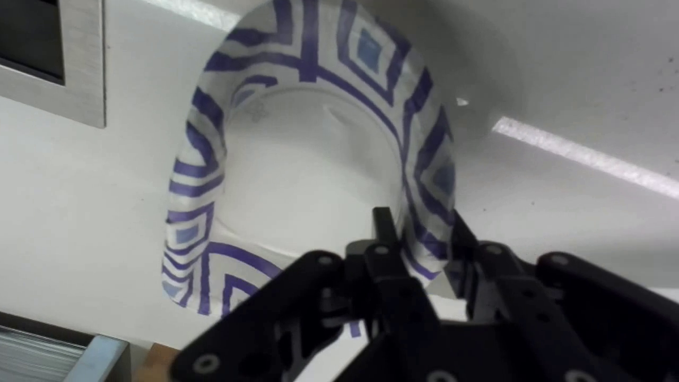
Guess how far pixel x=275, y=140 is from the lens. Answer in a sentence. The range from the camera to pixel x=275, y=140 is 18.1 cm.
Guess how far pixel x=356, y=115 is from the lens. Answer in a sentence. The range from the camera to pixel x=356, y=115 is 16.9 cm.
Guess how far pixel x=370, y=124 is from the lens. Answer in a sentence. The range from the camera to pixel x=370, y=124 is 17.0 cm.
Guess how far pixel x=266, y=144 is from the lens. Answer in a sentence. The range from the camera to pixel x=266, y=144 is 18.3 cm.
Guess how far pixel x=349, y=345 is from the lens. Answer in a sentence. The range from the camera to pixel x=349, y=345 is 26.8 cm.
Guess how far pixel x=9, y=181 is from the lens. Answer in a sentence. The range from the camera to pixel x=9, y=181 is 21.6 cm.
Distance between pixel x=349, y=345 and pixel x=266, y=144 please
Answer in a sentence. The vector from pixel x=349, y=345 to pixel x=266, y=144 has a length of 15.9 cm.
